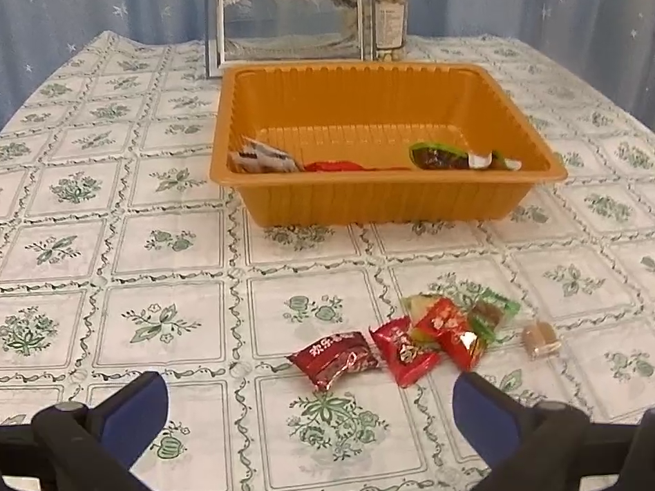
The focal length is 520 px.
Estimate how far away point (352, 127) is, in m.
0.52
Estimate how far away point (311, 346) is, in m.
0.30
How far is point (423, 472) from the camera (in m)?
0.25
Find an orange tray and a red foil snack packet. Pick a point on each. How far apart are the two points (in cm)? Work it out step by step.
Orange tray: pixel (365, 114), depth ≈ 51.7 cm
Red foil snack packet: pixel (338, 354), depth ≈ 28.9 cm
Difference across the image ≈ 20.5 cm
Depth difference = 51.7 - 28.9 = 22.8 cm
Distance = √(difference across the image² + depth difference²) = √(20.5² + 22.8²) = 30.7 cm
